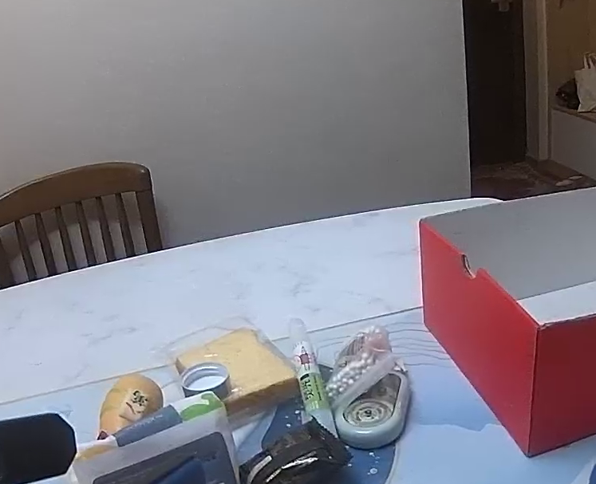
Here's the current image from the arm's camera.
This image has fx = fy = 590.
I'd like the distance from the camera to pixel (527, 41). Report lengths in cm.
305.3 cm
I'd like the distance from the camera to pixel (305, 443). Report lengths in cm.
38.0 cm
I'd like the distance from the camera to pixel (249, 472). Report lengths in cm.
37.8 cm
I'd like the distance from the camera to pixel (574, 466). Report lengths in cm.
34.9 cm
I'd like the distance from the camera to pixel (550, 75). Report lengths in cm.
301.3 cm
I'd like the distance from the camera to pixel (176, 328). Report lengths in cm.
61.8 cm
